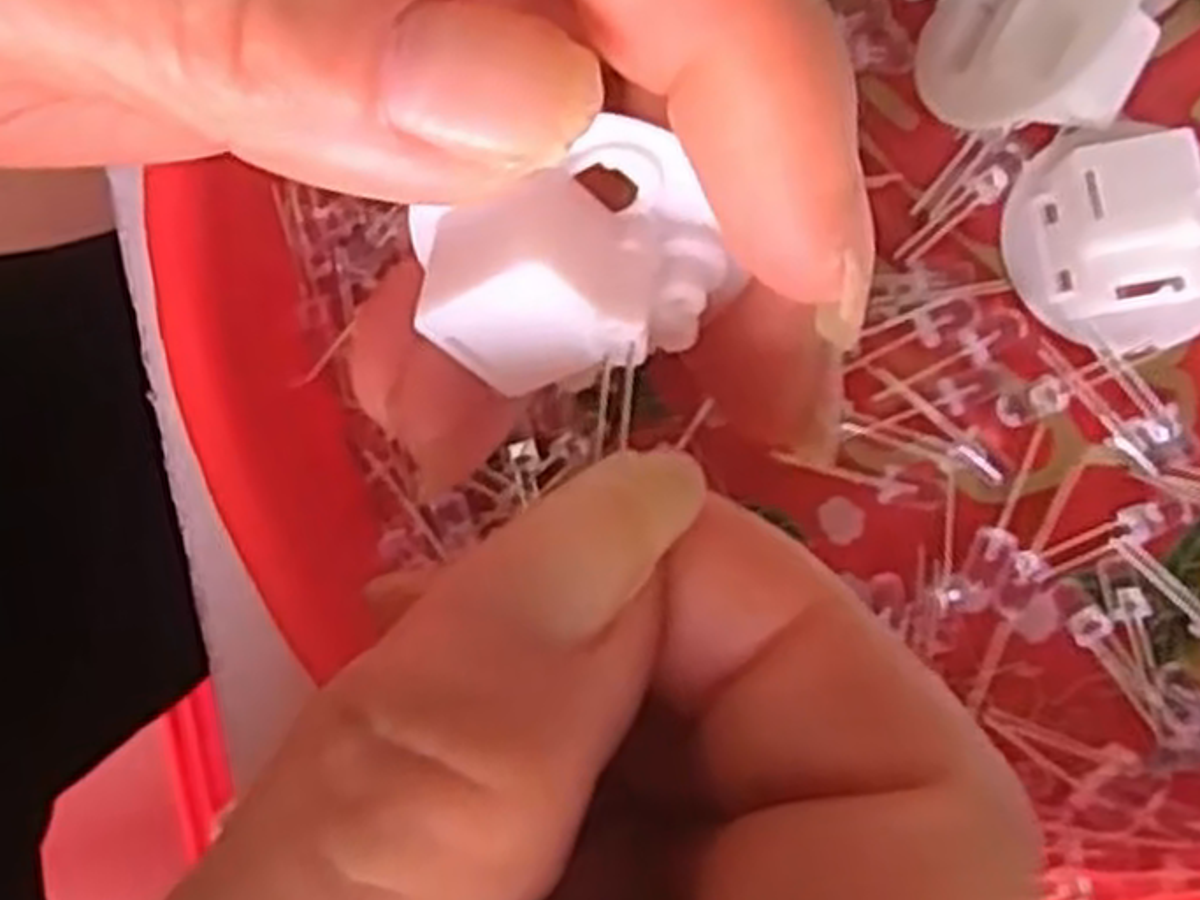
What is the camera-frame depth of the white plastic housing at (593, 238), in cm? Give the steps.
Opposite edges: (417, 333), (703, 188)
True size across the view ≈ 2.9 cm
Apparent size = √((703 − 417)² + (333 − 188)²) = 321 px
Focal length ≈ 1370 px
Distance from the camera = focal length × true size ÷ apparent size = 1370 × 2.9 ÷ 321 = 12.4 cm
